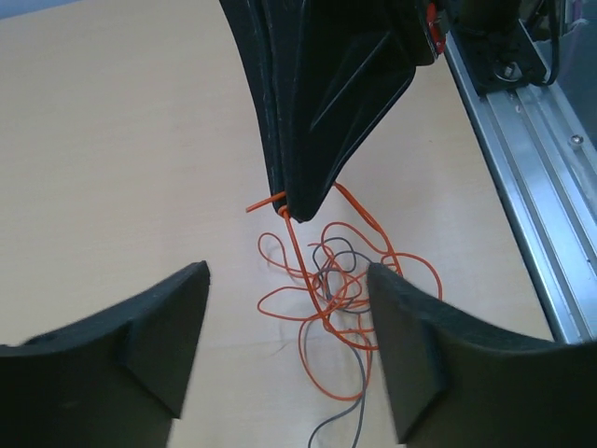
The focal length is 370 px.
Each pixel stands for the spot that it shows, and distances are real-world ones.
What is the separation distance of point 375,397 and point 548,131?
368mm

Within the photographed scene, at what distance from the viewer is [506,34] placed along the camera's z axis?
1.317 feet

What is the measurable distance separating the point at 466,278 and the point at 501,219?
0.065m

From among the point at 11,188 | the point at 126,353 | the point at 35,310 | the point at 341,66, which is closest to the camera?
the point at 126,353

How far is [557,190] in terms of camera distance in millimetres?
323

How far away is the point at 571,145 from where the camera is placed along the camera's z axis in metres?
0.337

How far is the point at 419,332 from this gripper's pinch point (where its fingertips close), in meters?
0.079

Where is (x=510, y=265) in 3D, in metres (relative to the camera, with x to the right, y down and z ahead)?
(0.175, 0.030, 0.303)

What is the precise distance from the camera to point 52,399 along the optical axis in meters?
0.049

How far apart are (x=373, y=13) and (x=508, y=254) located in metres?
0.249

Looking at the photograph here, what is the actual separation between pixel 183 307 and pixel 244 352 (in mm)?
231

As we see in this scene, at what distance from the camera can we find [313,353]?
0.301 metres

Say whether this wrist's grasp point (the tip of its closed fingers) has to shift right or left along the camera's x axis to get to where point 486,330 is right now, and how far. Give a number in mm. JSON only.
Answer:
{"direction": "right", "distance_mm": 45}

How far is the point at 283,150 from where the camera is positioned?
14.1 cm

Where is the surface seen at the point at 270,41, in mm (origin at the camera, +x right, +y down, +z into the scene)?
(-11, -66, 128)

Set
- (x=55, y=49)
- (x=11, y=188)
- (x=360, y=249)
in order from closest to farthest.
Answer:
(x=360, y=249) < (x=11, y=188) < (x=55, y=49)

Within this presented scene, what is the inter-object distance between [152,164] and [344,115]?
1.095 feet

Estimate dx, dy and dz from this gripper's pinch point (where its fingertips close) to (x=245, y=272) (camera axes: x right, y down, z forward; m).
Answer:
(-0.046, 0.024, 0.194)

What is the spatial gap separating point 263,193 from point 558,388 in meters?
0.356

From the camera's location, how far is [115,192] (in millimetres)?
415

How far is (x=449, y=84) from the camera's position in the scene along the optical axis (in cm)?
39.8

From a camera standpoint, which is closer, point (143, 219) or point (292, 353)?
point (292, 353)

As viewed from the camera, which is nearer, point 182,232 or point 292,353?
point 292,353

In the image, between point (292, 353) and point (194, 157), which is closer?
point (292, 353)

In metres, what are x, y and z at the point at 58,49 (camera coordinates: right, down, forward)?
(-0.382, -0.284, 0.568)

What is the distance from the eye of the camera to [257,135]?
416mm

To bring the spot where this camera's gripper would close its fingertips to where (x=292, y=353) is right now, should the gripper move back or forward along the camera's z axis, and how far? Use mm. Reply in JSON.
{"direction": "forward", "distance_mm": 154}
